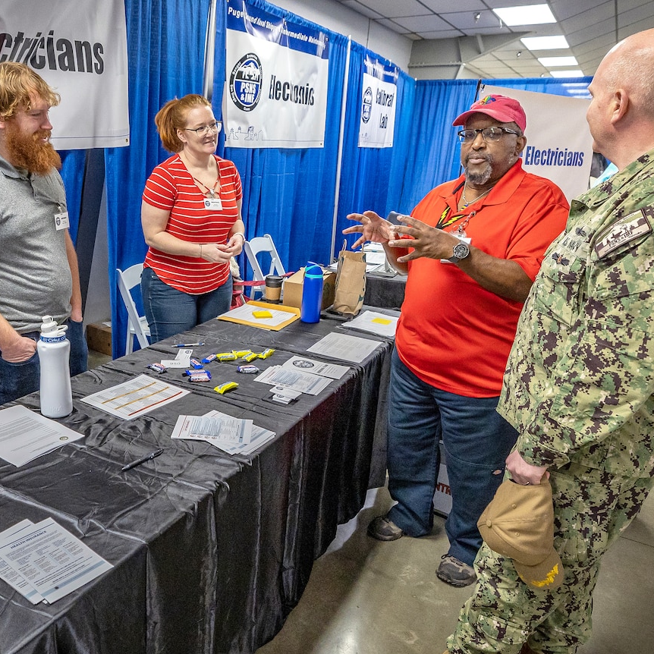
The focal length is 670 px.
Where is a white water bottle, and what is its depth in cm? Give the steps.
Pixel: (54, 369)
Edges: (51, 317), (56, 417)
Size in pixels = sqrt((56 - 51)^2 + (417 - 317)^2) = 100 px
Real size ≈ 26.5 cm
Depth = focal length * real size / size in pixels = 670 * 26.5 / 100 = 177.6 cm
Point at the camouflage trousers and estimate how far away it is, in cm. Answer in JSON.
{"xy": [554, 605], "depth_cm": 176.4}
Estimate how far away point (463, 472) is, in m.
2.267
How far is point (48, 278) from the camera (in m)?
2.187
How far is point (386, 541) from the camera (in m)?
2.672
